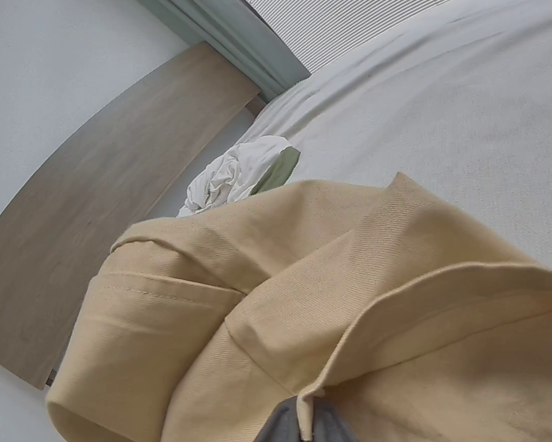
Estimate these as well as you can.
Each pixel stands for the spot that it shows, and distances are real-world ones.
range the spot at (364, 237) to the spot at (72, 214): 93.3cm
depth of the spot at (175, 356): 10.3cm
the spot at (469, 175)-the spot at (144, 333) closer to camera: the spot at (144, 333)
